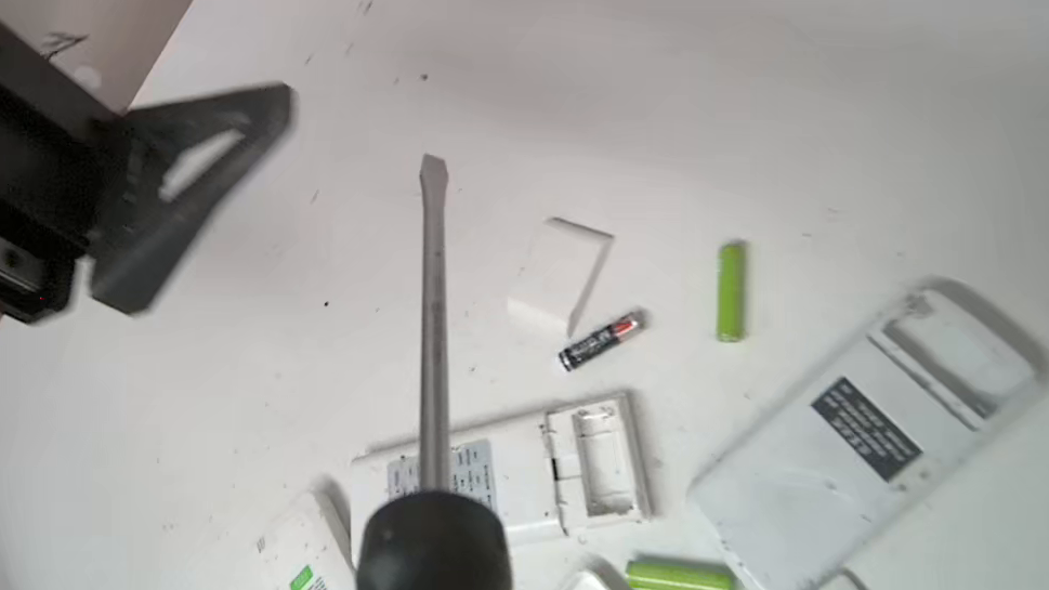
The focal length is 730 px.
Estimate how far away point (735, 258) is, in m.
0.347
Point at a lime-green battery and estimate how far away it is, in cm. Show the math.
Pixel: (666, 577)
Edges: (625, 572), (734, 585)
Apparent size = √((734 - 625)² + (585 - 572)²) = 110 px
Real size ≈ 4.4 cm
Depth = focal length × real size / apparent size = 730 × 4.4 / 110 = 29.2 cm
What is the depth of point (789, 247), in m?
0.345
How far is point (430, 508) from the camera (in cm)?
8.9
